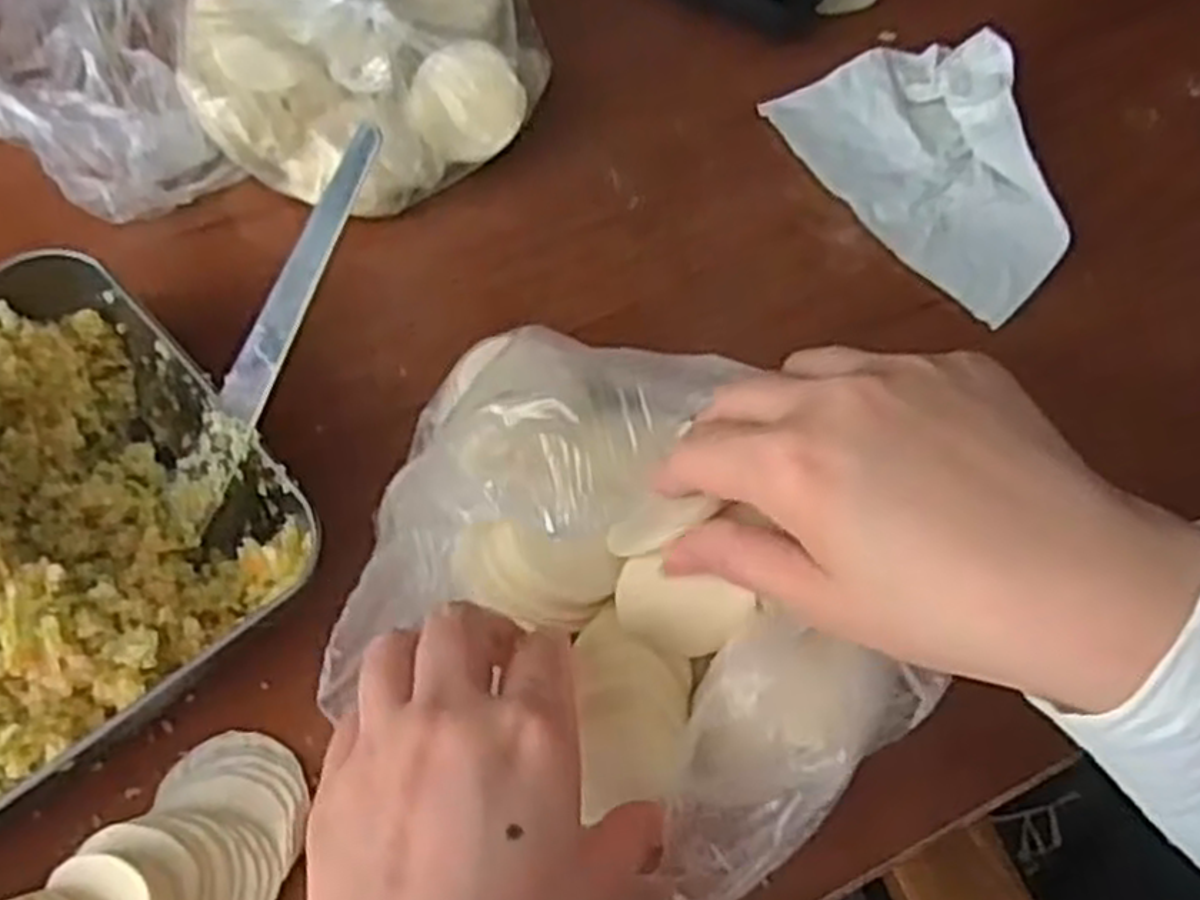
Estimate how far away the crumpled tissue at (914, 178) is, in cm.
48.7
